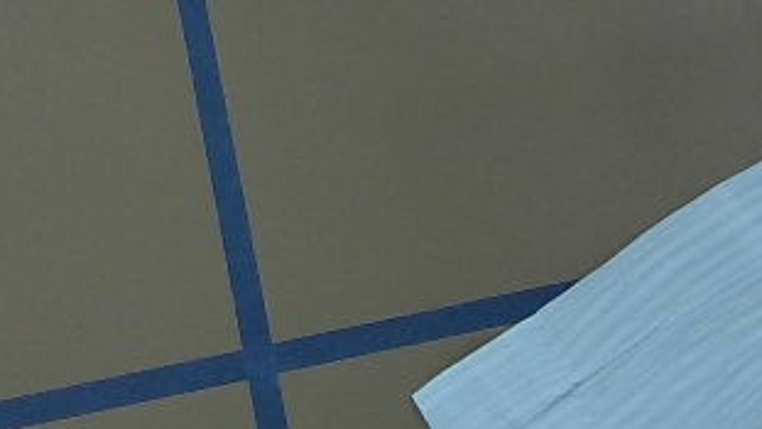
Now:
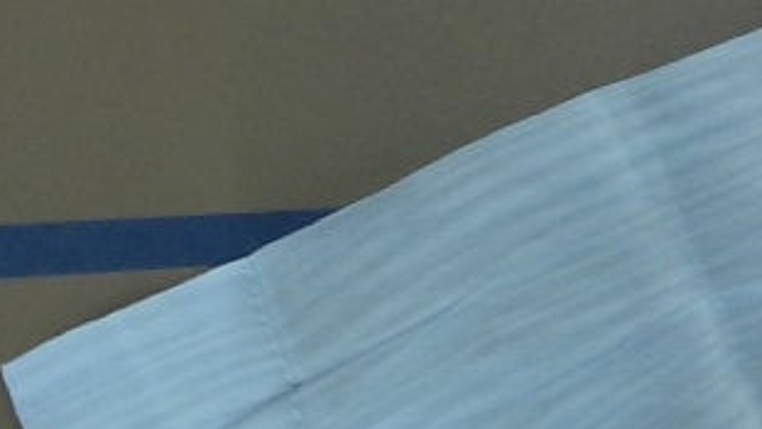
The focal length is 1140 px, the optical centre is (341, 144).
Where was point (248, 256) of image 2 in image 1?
[534, 314]
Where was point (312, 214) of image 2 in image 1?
[562, 285]
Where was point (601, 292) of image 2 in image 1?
[751, 304]
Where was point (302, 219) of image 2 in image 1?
[557, 289]
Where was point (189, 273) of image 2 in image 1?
[502, 329]
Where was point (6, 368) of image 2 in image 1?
[414, 395]
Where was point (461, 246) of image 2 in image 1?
[659, 289]
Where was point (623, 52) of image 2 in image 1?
[738, 156]
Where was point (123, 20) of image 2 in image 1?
[439, 193]
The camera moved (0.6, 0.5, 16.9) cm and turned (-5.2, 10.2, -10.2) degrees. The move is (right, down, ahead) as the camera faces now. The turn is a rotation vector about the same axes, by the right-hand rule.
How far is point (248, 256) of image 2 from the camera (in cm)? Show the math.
Match in image 1: (534, 314)
Lens distortion: small
With the camera's turn undone = (534, 314) rotated by (5.2, -10.2, 10.2) degrees = (306, 221)
Shift in x = 306 − 248 = 58 px
Pixels from centre = 306 − 341 = -35 px
Depth = (focal length × move right − pixels from centre × move ahead) / shift = (1140 × 0.6 − (-35) × 16.9) / 58 = (684 − (-591.5)) / 58 = 1275.5 / 58 = 22.0 cm
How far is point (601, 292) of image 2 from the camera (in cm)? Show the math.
Match in image 1: (751, 304)
Lens distortion: small
With the camera's turn undone = (751, 304) rotated by (5.2, -10.2, 10.2) degrees = (508, 244)
Shift in x = 508 − 601 = -93 px
Pixels from centre = 508 − 341 = 167 px
Depth = (focal length × move right − pixels from centre × move ahead) / shift = (1140 × 0.6 − 167 × 16.9) / (-93) = (684 − 2822.3) / (-93) = -2138.3 / (-93) = 23.0 cm
